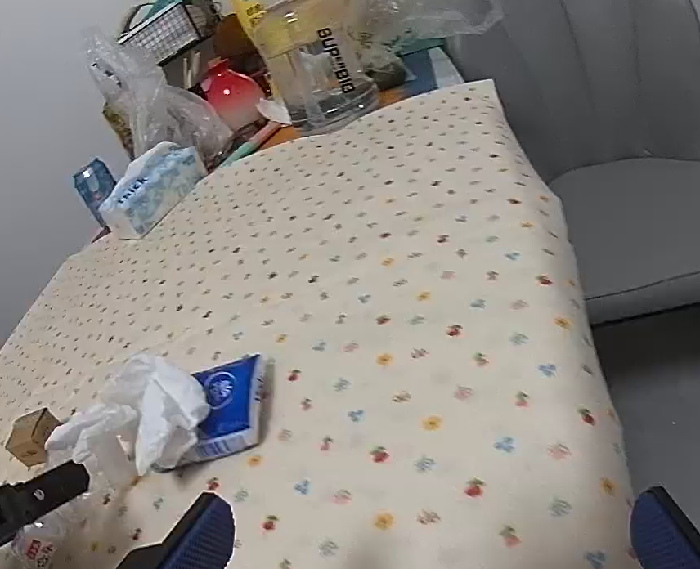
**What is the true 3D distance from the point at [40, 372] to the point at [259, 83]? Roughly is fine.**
62 cm

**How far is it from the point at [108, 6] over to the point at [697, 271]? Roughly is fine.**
130 cm

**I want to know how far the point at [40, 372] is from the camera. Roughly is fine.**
46 cm

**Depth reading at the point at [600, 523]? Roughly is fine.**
14 cm

